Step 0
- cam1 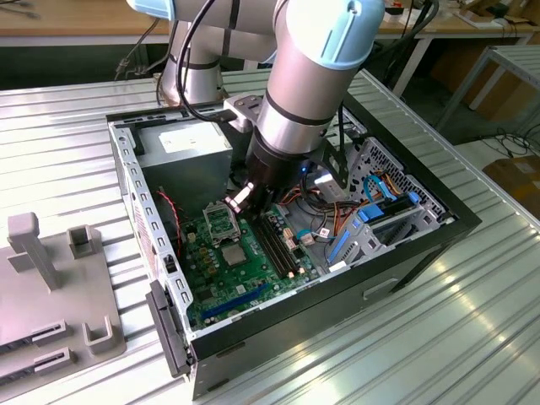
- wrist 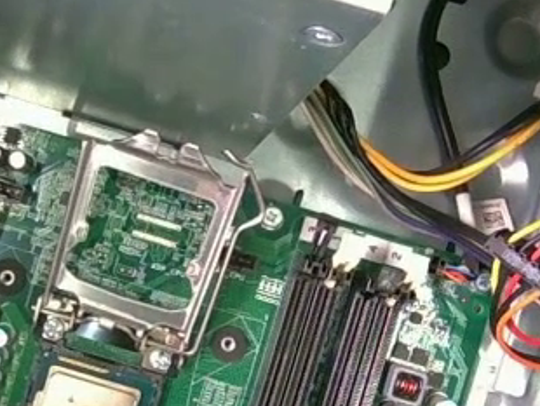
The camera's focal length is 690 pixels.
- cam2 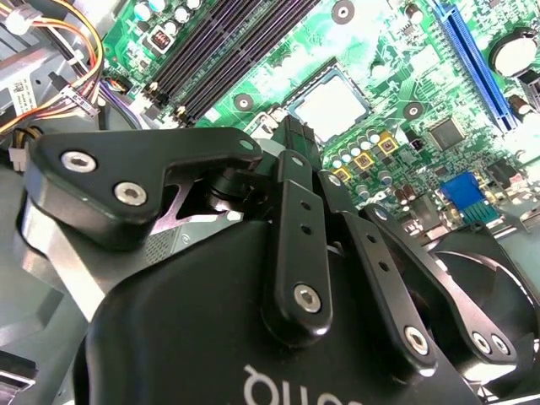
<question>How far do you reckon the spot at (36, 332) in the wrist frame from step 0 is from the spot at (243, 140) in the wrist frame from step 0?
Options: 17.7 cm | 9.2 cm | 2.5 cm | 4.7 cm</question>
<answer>9.2 cm</answer>
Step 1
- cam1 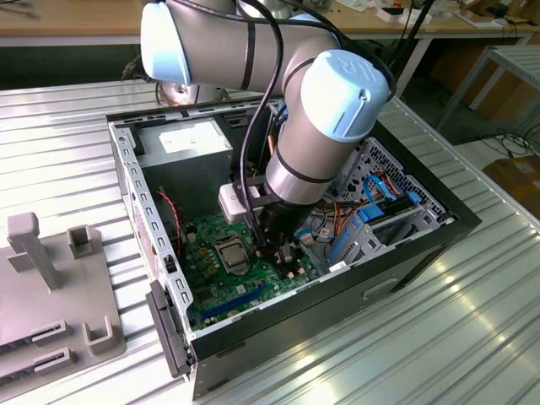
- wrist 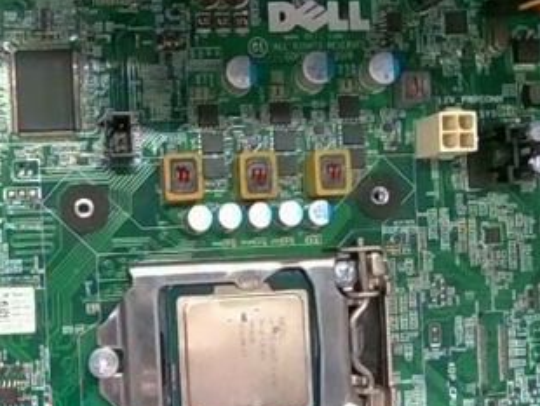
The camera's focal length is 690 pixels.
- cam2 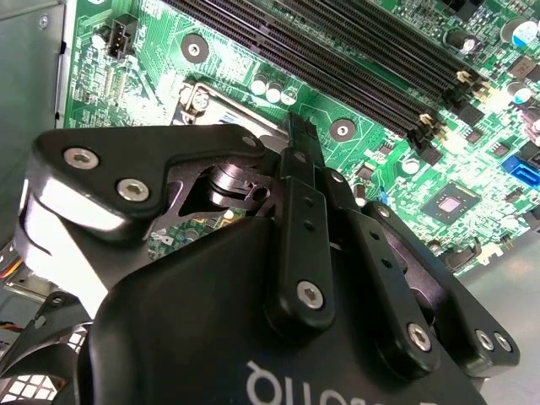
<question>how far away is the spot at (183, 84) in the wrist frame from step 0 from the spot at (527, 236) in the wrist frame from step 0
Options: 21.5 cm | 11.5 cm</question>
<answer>11.5 cm</answer>
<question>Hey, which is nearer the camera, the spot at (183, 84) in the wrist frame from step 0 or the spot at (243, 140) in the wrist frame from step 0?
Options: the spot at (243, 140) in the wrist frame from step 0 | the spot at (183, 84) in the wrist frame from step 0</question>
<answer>the spot at (183, 84) in the wrist frame from step 0</answer>
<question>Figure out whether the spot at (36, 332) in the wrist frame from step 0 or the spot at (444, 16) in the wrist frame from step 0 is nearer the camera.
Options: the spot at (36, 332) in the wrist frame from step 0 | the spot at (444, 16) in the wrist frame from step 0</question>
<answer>the spot at (36, 332) in the wrist frame from step 0</answer>
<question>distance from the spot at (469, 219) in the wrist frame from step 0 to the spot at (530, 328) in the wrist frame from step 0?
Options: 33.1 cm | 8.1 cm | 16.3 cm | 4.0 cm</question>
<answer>4.0 cm</answer>
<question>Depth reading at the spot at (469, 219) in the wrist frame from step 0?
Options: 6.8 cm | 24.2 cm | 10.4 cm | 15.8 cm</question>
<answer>24.2 cm</answer>
